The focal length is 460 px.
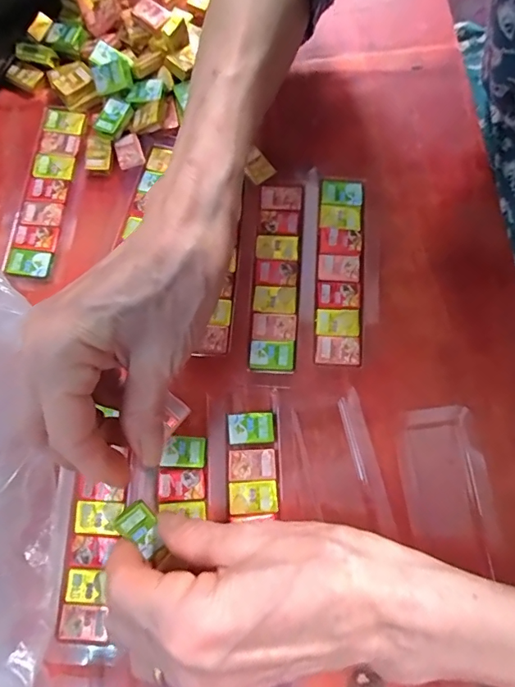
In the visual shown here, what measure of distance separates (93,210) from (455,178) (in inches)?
9.30

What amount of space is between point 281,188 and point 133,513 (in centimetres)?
20.7

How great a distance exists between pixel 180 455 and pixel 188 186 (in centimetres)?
14.3

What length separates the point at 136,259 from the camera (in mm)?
179

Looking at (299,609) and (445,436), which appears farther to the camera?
(445,436)

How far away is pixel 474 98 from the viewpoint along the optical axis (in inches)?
12.42

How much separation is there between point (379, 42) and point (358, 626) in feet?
1.181

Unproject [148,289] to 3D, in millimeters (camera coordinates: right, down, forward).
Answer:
(-41, -20, 175)

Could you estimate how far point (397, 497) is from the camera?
0.836ft

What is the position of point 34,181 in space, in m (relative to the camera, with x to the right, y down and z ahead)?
(-0.143, -0.104, 0.295)

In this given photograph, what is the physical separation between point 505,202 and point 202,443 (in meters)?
0.241

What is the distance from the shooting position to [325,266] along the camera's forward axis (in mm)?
279

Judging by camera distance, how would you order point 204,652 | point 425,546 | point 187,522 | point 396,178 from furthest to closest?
point 396,178 → point 425,546 → point 187,522 → point 204,652

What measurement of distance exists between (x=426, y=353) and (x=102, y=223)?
215 millimetres

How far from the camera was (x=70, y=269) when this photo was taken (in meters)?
0.282

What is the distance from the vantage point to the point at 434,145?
0.309m

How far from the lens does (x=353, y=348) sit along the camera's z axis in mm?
265

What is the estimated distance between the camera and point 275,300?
0.898 feet

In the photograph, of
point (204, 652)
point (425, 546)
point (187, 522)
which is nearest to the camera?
point (204, 652)

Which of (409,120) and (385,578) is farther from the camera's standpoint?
(409,120)

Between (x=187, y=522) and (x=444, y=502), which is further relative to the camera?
(x=444, y=502)

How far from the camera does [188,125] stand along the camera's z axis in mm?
206

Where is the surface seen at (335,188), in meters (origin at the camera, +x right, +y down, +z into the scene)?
(0.050, -0.099, 0.291)
